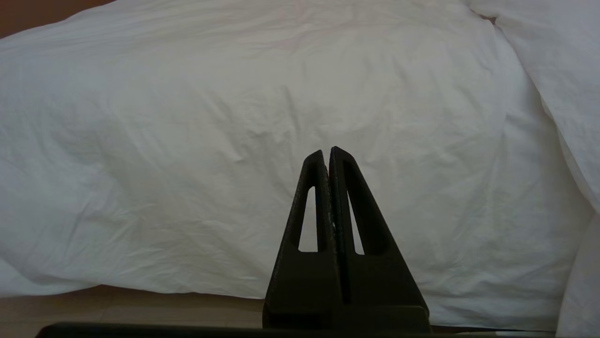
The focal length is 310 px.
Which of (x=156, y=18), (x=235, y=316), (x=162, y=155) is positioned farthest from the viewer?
(x=156, y=18)

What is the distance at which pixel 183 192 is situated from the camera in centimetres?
47.8

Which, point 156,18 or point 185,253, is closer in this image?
point 185,253

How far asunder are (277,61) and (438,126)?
0.276 meters

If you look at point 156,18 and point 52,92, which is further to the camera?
point 156,18

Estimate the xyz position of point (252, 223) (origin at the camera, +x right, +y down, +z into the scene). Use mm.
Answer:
(-78, 82, 503)

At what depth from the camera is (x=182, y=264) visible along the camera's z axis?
55.0 centimetres

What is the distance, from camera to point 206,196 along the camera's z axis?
480 mm

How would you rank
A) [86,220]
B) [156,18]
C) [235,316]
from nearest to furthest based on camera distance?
1. [86,220]
2. [235,316]
3. [156,18]

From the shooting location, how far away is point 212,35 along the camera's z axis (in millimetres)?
603

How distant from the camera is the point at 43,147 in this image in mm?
499

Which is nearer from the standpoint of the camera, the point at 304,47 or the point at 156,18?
the point at 304,47

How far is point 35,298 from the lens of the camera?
0.651m

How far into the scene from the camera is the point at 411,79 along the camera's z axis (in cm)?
47.1

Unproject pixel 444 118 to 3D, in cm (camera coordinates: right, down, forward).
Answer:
(21.5, -8.2, 45.5)

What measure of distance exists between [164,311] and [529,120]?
73.2cm

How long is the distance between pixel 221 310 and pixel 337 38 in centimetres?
56.9

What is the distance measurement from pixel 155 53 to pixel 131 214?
0.921 feet

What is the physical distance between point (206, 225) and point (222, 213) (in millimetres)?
35

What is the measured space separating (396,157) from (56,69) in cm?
57.8

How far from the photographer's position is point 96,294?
2.145 ft

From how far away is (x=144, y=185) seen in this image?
1.584 ft

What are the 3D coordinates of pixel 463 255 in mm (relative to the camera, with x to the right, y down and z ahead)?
(278, 140, 517)
